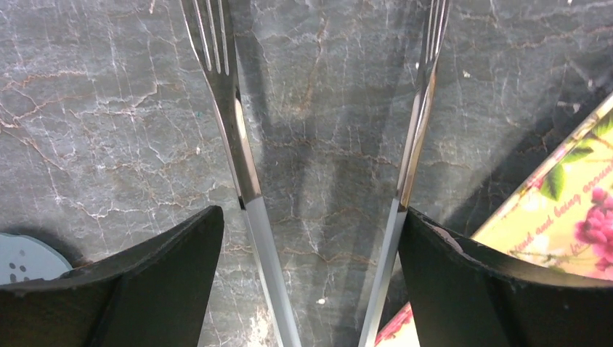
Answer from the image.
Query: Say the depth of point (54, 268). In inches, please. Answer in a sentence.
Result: The distance from the camera to point (54, 268) is 7.6 inches.
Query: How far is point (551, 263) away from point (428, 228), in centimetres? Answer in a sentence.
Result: From point (551, 263) to point (428, 228) it is 8.1 centimetres.
